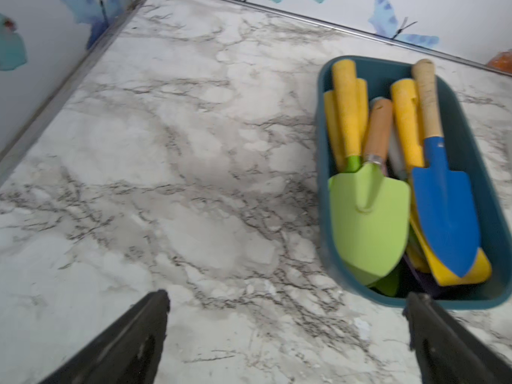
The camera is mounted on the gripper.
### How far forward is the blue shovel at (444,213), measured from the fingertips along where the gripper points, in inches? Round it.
5

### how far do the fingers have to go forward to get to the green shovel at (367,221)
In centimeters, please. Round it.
11

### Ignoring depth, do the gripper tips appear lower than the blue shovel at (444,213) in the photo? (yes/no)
yes

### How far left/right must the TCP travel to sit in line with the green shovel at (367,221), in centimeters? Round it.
right by 7

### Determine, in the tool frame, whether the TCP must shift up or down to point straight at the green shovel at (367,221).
down

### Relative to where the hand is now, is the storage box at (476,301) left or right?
right

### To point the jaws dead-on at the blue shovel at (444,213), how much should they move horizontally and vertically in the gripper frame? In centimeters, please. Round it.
right by 15, then down by 6

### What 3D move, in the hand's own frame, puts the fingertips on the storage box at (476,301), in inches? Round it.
right by 6, then down by 3, then forward by 2

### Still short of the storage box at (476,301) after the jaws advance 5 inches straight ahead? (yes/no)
no

